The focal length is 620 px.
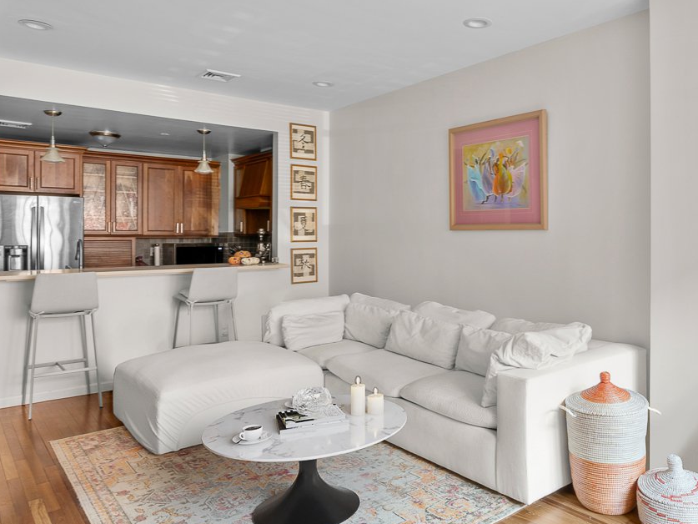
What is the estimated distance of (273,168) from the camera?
623 cm

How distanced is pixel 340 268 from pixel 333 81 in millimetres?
1901

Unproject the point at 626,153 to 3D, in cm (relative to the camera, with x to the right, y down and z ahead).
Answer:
(163, -64, 330)

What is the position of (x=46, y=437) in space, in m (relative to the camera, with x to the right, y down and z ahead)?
(-1.78, 1.08, 4.52)

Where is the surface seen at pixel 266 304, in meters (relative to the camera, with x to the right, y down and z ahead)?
(-0.65, 0.37, 6.13)

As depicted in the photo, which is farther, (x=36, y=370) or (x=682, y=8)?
(x=36, y=370)

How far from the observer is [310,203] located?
6271 millimetres

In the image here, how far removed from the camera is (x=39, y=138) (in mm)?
7981

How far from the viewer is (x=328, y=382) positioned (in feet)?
15.0

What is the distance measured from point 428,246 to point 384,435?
2353 mm

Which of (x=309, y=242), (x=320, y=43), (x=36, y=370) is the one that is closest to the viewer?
(x=320, y=43)

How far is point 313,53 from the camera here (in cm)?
437

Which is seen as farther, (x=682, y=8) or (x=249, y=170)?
(x=249, y=170)

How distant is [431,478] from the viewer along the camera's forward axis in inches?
131

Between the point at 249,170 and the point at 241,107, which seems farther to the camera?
the point at 249,170

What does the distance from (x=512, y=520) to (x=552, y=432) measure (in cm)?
46

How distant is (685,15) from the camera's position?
2.75 meters

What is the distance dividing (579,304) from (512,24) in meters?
1.78

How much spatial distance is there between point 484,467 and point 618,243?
1482 millimetres

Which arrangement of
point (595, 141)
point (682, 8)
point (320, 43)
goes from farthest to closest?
point (320, 43)
point (595, 141)
point (682, 8)

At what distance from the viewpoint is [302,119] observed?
6192 millimetres

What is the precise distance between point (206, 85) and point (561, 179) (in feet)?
10.4

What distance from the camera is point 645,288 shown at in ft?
10.6
